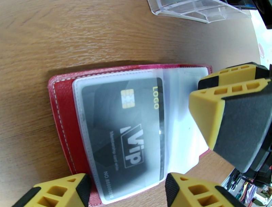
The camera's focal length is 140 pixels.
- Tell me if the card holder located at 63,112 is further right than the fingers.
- No
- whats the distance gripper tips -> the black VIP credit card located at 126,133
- Approx. 3.4 centimeters
